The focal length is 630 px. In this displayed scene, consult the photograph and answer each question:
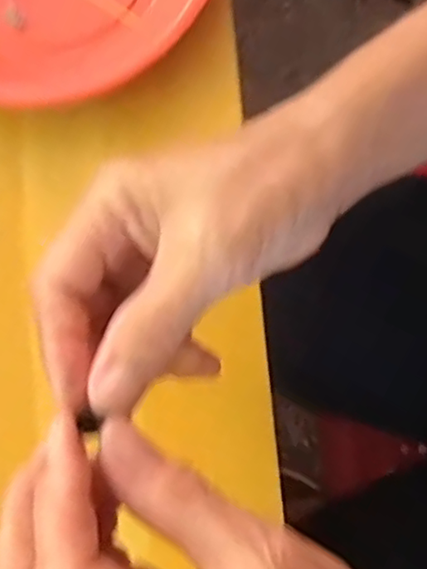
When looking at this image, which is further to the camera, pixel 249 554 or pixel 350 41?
pixel 350 41

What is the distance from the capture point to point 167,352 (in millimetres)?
209

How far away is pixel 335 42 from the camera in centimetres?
91.6

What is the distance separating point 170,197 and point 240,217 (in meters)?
0.026

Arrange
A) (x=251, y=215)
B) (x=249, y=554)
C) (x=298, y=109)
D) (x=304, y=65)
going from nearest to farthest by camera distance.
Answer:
1. (x=249, y=554)
2. (x=251, y=215)
3. (x=298, y=109)
4. (x=304, y=65)

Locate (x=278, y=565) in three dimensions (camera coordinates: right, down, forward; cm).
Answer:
(1.9, 8.2, 18.9)

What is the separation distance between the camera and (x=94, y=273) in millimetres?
219

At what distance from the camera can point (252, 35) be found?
88.0 centimetres

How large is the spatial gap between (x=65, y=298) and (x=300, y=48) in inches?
31.06

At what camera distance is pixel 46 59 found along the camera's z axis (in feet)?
1.113

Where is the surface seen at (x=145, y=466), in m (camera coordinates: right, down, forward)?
(-0.021, 0.056, 0.196)

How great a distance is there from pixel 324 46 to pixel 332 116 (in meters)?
0.741

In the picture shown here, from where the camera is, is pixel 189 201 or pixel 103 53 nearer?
pixel 189 201

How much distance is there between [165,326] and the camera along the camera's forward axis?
207 mm

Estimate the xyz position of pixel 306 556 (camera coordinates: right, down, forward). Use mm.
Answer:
(28, 83, 197)

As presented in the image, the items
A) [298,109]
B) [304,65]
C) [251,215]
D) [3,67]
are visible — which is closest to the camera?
[251,215]

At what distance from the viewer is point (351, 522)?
46.7 centimetres

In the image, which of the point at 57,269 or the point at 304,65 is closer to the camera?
the point at 57,269

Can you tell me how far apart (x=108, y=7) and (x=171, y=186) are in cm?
18.2

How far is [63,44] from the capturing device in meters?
0.341

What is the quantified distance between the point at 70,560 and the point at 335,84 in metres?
0.191

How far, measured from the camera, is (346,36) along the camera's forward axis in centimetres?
92.5

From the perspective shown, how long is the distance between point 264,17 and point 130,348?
2.597ft
